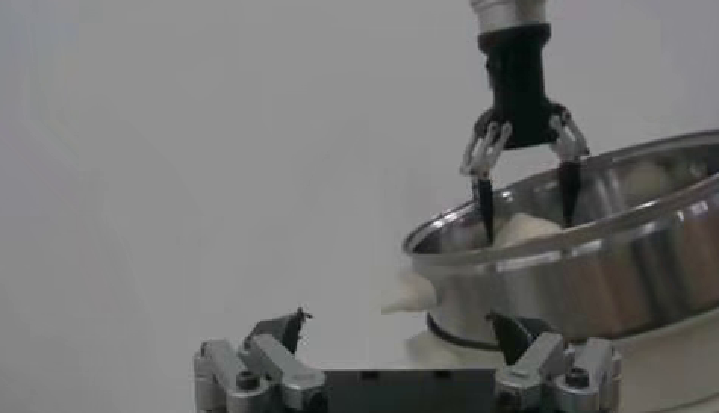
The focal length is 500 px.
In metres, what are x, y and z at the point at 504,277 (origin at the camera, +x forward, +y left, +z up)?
(0.317, -0.093, -0.045)

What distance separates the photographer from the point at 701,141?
1.387ft

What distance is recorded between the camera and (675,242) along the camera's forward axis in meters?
0.281

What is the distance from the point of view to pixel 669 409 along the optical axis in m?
0.288

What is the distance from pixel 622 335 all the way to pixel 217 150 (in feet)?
1.771

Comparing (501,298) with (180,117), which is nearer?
(501,298)

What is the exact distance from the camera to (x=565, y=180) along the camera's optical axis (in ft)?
1.639

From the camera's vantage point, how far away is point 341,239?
72.0 centimetres

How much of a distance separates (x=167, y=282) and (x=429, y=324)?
0.413 meters

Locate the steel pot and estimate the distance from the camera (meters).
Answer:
(642, 267), 0.284 meters

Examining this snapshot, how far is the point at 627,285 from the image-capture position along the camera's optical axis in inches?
11.27

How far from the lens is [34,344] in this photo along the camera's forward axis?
633mm

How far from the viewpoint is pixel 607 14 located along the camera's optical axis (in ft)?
2.684

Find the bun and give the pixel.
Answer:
(529, 229)

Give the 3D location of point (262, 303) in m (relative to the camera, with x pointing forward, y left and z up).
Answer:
(0.699, 0.135, -0.135)

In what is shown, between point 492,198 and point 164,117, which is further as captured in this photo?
point 164,117

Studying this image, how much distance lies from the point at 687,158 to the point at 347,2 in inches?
18.99

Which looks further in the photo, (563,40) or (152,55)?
(563,40)

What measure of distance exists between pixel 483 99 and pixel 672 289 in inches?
20.89
